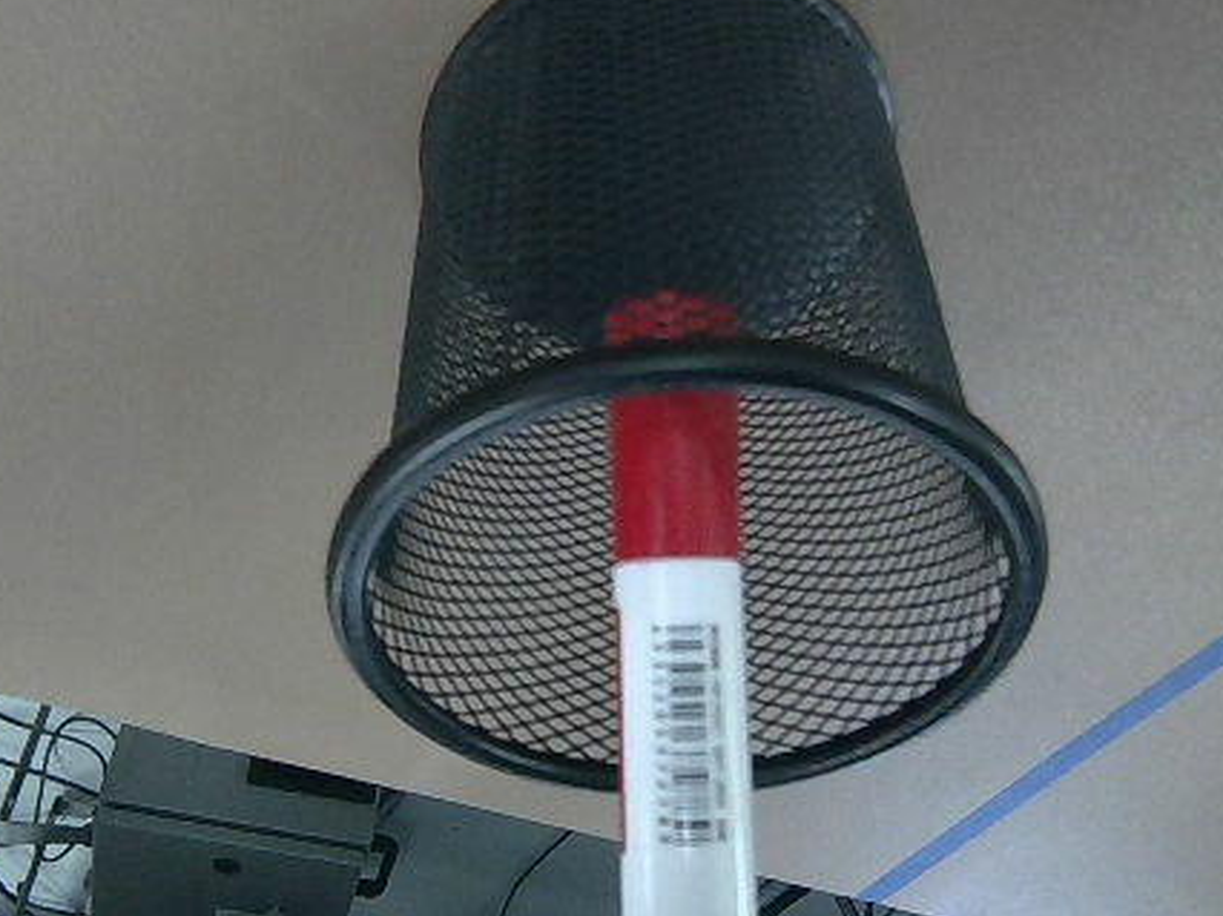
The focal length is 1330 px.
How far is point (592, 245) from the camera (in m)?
0.180
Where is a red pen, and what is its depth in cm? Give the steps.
Location: (676, 679)
Endpoints: (622, 794), (751, 791)
Size in the image = sqrt((751 - 622)^2 + (794 - 791)^2) = 129 px
Real size ≈ 1.4 cm
Depth = focal length * real size / size in the image = 1330 * 1.4 / 129 = 14.4 cm
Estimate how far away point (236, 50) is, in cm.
22.5
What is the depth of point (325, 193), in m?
0.246
